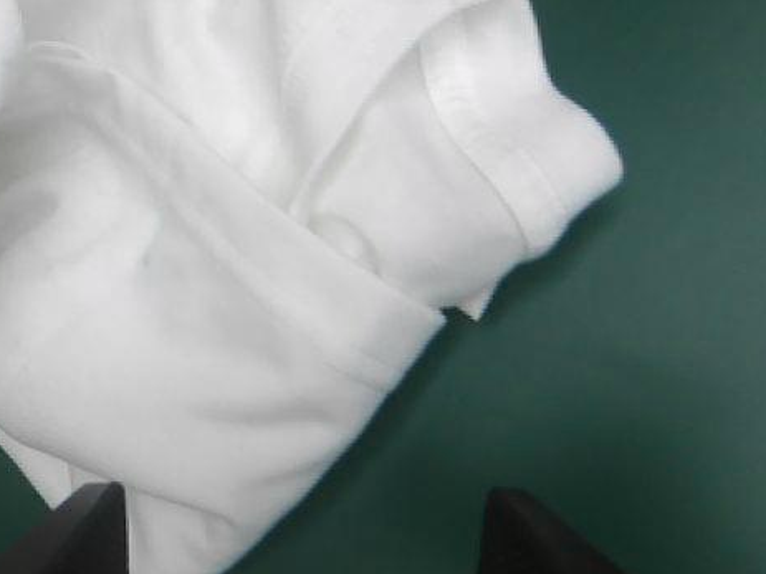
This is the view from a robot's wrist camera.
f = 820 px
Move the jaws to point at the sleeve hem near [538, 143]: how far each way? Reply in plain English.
To line the gripper up with the sleeve hem near [538, 143], it should move 5.0 cm to the right and 4.9 cm up.
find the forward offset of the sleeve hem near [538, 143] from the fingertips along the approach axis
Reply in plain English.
Looking down the gripper's axis, the fingertips are behind the sleeve hem near [538, 143] by 7.4 cm.
